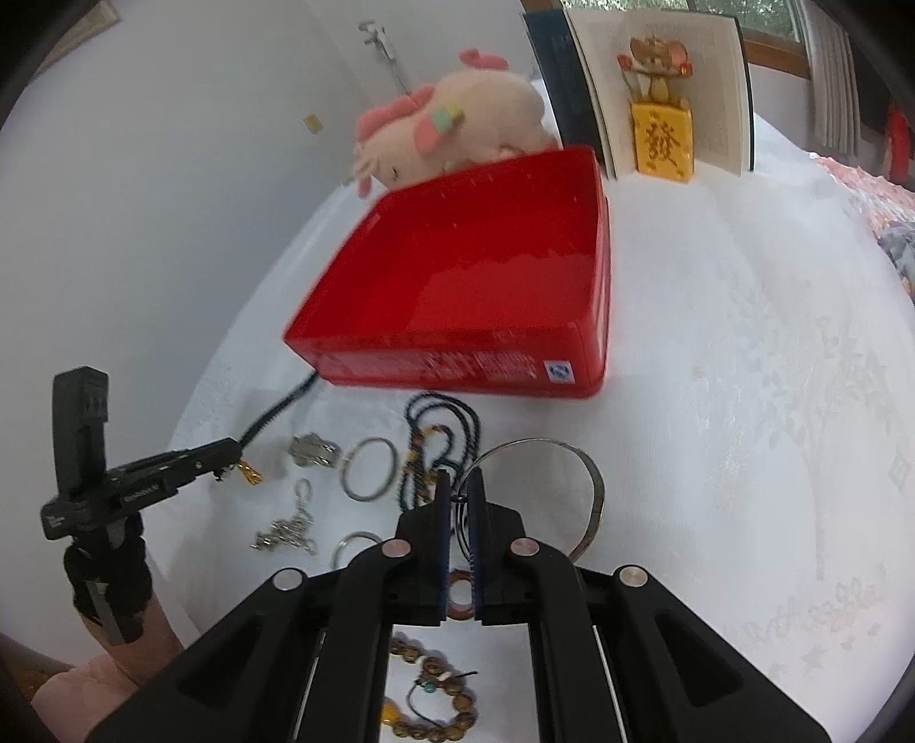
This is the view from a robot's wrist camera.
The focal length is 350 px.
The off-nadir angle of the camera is 43°.
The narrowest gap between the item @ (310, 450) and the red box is 4.7 cm.
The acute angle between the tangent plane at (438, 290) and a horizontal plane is 0°.
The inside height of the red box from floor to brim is 6.5 cm.
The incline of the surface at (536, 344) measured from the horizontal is 87°.
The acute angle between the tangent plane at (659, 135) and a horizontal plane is 84°.
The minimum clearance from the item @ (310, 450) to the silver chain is 1.2 cm.
